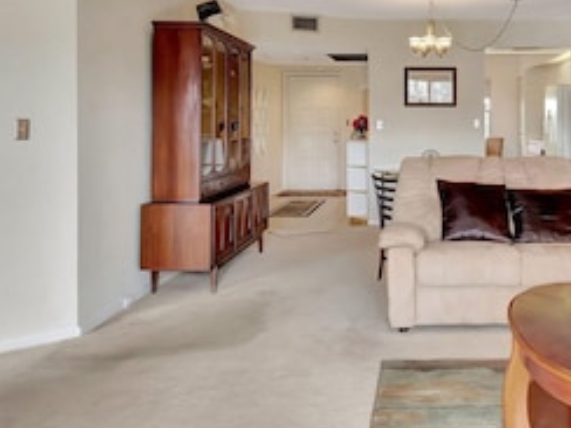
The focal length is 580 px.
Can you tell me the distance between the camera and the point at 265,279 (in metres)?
4.78

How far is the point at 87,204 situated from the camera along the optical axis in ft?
12.7

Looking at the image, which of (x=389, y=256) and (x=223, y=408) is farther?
(x=389, y=256)

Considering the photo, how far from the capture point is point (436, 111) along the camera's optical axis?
21.3 ft

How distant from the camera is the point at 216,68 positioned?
4.66m

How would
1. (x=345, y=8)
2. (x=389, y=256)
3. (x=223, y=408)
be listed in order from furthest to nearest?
1. (x=345, y=8)
2. (x=389, y=256)
3. (x=223, y=408)

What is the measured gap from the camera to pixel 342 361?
10.4 feet

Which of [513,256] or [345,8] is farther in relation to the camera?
[345,8]

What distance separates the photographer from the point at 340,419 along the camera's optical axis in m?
2.57

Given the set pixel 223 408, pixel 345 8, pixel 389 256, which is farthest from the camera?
pixel 345 8

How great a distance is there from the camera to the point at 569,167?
366cm

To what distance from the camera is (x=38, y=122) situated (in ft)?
12.0

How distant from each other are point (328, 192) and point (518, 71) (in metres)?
3.63

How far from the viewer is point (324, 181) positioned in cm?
944

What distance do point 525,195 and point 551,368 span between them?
2.07m

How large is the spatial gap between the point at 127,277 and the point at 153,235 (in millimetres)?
308

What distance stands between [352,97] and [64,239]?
610 centimetres

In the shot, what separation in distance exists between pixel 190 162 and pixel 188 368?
5.23 feet

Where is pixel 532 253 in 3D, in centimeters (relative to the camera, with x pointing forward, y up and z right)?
(325, -25, 146)

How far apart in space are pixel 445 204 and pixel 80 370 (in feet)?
7.02

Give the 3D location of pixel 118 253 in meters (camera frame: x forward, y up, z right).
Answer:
(4.26, -0.21, -0.99)

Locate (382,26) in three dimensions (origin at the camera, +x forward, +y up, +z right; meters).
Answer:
(6.36, 2.14, 1.12)
